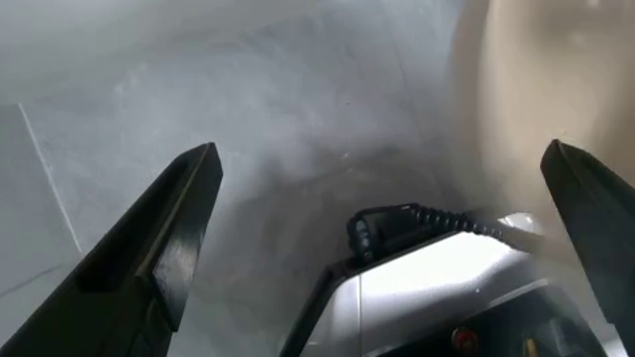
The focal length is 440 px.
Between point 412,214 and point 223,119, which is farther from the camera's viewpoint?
point 223,119

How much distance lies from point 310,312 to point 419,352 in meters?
0.129

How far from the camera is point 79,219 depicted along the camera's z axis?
66.8 centimetres

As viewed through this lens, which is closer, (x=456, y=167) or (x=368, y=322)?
(x=368, y=322)

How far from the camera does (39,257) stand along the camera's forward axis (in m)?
0.585

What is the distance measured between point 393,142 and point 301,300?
29.5 cm

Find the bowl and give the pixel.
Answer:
(620, 52)

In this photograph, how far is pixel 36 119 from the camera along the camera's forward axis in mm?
652

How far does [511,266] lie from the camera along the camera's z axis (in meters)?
0.475

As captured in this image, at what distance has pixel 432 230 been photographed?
476mm

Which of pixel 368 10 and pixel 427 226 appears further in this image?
pixel 368 10

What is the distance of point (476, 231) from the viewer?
461 mm

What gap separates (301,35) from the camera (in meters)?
0.686

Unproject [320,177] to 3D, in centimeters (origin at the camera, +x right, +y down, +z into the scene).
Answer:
(0.6, -0.2, 69.9)

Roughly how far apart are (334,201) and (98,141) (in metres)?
0.362

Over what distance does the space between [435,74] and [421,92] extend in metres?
0.039

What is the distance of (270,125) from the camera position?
687 millimetres

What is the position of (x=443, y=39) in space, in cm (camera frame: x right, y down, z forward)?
(21.0, -23.2, 71.1)
